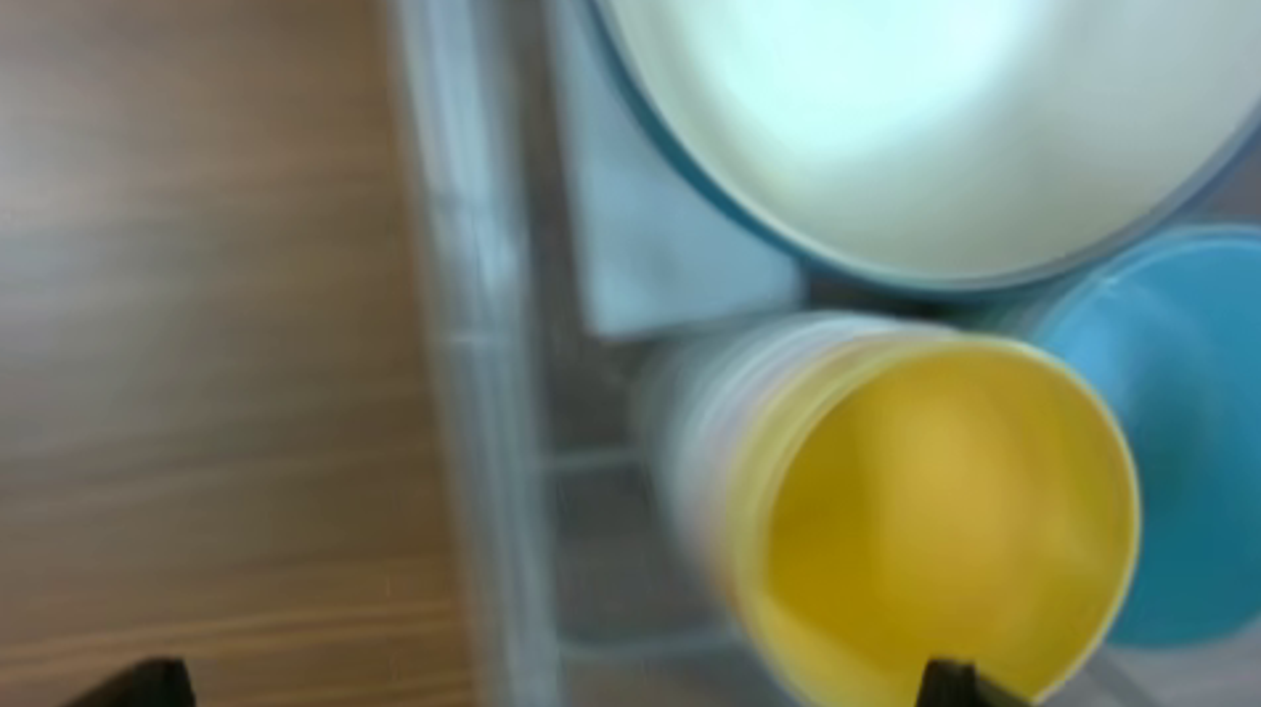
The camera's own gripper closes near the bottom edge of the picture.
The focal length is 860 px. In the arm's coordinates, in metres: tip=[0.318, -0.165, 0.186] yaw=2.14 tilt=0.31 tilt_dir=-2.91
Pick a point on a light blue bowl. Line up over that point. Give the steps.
Light blue bowl: at (1219, 329)
Spot straight below the gripper: (493, 399)
Gap right in the picture ≈ 0.230 m
Gap up in the picture ≈ 0.027 m
Picture right, in the arm's axes = (cos(yaw), sin(yaw)) = (cos(2.14), sin(2.14)) = (-0.539, 0.842)
Picture up, in the arm's axes = (-sin(yaw), cos(yaw)) = (-0.842, -0.539)
Move = gap right × picture right + gap up × picture up = 0.230 × (-0.539, 0.842) + 0.027 × (-0.842, -0.539) = (-0.147, 0.179) m
Goal = tip + move = (0.318, -0.165) + (-0.147, 0.179) = (0.171, 0.014) m
Length of the move = √((-0.147)² + 0.179²) = 0.232 m
Lined up before the move (within 0.02 m)? 0.232 ≥ 0.02, so no
